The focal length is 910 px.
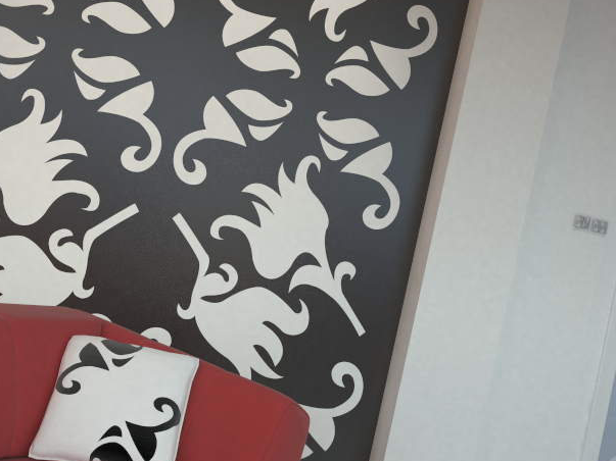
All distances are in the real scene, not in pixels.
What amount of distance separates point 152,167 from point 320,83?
0.84m

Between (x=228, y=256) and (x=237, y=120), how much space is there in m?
0.60

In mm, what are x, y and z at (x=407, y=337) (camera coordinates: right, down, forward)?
(433, 465, 4020)

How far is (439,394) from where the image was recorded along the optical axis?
4.01m

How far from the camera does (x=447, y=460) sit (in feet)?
13.2

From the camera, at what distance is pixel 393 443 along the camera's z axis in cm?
398

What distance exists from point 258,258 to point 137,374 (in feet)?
4.75

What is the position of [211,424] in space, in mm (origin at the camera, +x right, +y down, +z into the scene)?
(-278, 560, 2659)

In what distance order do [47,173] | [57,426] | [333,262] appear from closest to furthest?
[57,426]
[47,173]
[333,262]

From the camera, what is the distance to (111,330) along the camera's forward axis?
2967 millimetres

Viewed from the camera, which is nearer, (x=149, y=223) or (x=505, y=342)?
(x=149, y=223)

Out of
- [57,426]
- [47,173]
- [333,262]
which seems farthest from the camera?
[333,262]

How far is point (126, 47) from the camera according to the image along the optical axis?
3.90m

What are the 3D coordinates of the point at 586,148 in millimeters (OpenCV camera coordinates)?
(1323, -392, 4312)

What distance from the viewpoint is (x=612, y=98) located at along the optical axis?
433cm

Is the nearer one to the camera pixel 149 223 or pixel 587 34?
pixel 149 223

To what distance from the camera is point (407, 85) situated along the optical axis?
4.14m

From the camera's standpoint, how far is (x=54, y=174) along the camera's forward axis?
3865mm

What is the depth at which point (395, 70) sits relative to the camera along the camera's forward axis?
4127 millimetres

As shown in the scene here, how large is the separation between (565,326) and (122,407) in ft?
8.05

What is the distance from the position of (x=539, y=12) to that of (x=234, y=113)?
145cm

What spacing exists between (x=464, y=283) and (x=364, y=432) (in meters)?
0.82

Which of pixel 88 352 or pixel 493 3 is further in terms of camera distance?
pixel 493 3
